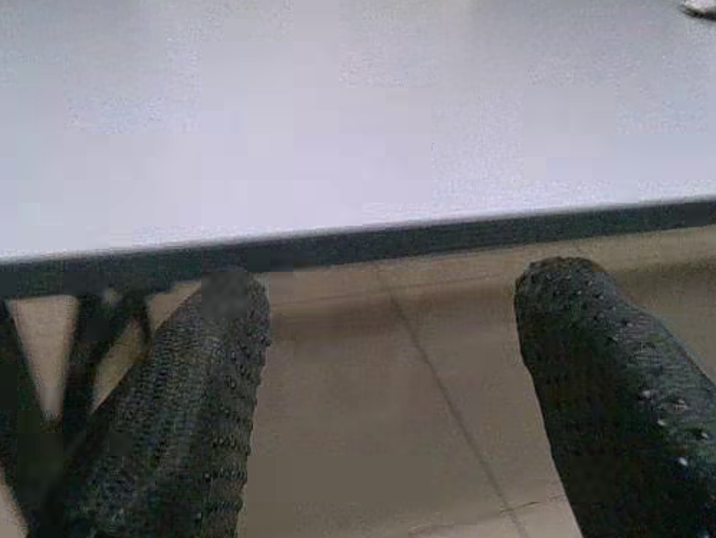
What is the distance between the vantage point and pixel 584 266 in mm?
97

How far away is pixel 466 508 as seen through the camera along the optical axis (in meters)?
0.889

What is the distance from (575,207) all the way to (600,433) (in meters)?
0.187

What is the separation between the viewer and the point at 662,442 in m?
0.063

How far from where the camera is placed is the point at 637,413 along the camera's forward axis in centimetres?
6.6

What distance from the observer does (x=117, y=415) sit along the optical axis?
0.211 ft

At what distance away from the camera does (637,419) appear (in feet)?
0.217

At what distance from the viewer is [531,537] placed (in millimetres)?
861

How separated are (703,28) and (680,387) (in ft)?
1.815

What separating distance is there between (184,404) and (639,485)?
50 mm

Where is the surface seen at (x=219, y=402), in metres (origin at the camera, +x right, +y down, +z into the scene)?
(-0.017, 0.016, 0.072)

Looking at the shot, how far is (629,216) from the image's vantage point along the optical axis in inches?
9.92

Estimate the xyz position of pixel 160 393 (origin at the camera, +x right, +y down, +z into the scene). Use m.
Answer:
(-0.022, 0.014, 0.066)

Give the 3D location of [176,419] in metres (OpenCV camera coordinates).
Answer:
(-0.020, 0.016, 0.064)

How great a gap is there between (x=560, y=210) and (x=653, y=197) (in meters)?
0.047

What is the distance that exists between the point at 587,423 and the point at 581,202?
189mm

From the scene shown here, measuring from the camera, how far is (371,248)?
0.228m

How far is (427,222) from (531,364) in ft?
0.446

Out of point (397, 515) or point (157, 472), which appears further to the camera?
point (397, 515)
